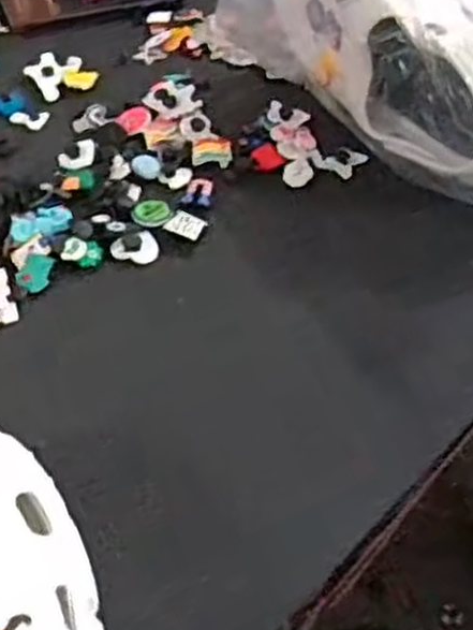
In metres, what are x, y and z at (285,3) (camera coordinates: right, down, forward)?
(0.036, -0.236, 0.595)

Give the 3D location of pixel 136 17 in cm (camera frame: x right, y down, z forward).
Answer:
(-9.1, -26.7, 71.8)

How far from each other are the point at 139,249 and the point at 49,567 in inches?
9.53

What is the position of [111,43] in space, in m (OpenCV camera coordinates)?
(-0.109, -0.235, 0.696)

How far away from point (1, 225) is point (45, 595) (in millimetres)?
283

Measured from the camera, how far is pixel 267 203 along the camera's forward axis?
557mm

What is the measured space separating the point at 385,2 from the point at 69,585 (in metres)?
0.386

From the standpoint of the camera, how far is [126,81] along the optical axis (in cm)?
65.5

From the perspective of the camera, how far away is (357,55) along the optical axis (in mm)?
542

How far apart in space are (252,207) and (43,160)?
0.495ft

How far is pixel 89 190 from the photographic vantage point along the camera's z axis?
54.9 cm

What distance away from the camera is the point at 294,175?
56.2 cm

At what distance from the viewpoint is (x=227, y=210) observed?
54.2 centimetres

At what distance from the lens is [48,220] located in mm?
526

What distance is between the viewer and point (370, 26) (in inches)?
20.23

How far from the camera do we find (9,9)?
2.397ft

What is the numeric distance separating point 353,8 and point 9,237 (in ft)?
0.880

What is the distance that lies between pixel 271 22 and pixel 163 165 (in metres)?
0.154
